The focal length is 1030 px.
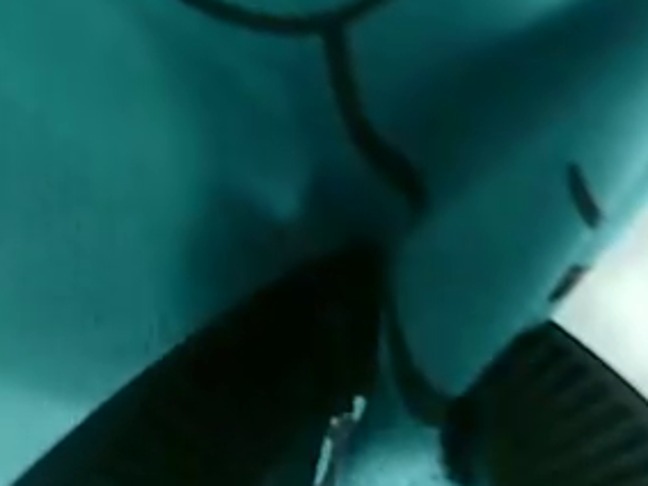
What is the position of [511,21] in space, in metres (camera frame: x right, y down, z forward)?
(0.020, -0.023, 0.107)

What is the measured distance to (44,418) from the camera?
144 mm

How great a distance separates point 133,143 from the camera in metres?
0.12

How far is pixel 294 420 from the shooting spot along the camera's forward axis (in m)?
0.10

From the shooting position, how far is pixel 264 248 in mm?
131

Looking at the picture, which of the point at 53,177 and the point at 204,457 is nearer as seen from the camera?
the point at 204,457

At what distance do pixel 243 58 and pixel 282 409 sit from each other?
39 mm

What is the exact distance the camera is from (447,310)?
117 millimetres

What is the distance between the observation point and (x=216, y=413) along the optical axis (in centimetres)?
10.4

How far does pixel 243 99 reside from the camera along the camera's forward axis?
0.390ft

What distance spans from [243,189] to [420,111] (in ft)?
0.08

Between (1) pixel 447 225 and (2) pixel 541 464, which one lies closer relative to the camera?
(2) pixel 541 464

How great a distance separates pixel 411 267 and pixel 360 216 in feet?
0.03

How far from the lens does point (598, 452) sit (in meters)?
0.10

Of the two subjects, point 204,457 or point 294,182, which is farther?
point 294,182

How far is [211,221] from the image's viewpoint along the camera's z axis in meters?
0.13

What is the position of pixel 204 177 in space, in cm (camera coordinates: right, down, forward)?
(-1.4, -0.8, 12.5)

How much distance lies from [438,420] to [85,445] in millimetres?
40

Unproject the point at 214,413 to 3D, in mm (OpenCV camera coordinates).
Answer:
(-10, 16, 104)

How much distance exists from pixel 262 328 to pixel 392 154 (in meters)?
0.03

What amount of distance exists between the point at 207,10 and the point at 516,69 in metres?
0.03
